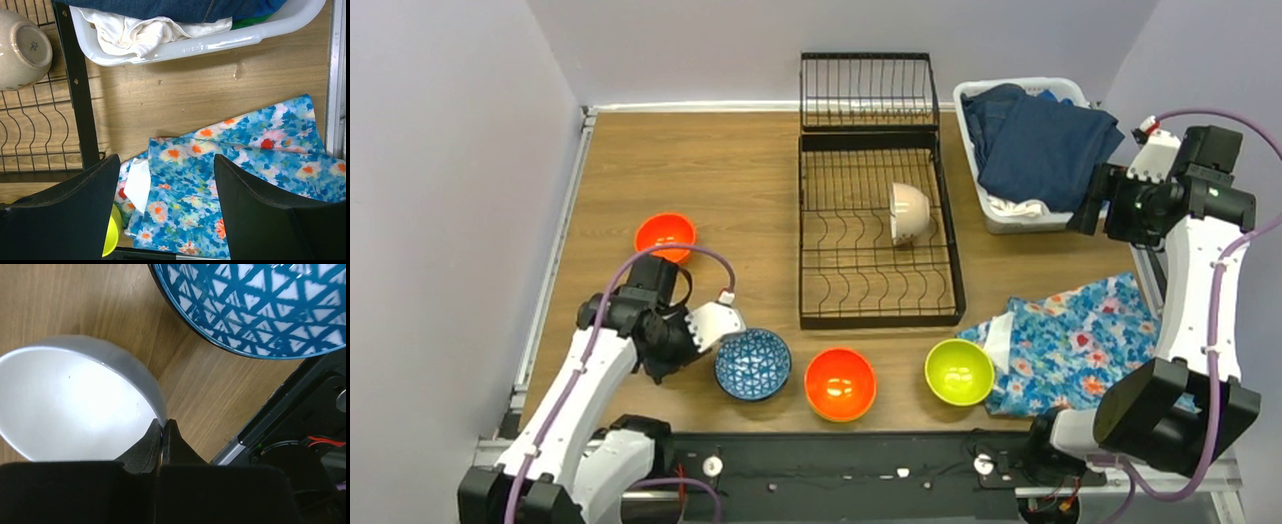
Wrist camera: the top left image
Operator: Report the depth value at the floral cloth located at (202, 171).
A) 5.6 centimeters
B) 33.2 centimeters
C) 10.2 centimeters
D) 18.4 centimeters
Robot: B
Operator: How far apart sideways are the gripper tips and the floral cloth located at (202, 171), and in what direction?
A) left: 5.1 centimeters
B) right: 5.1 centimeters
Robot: B
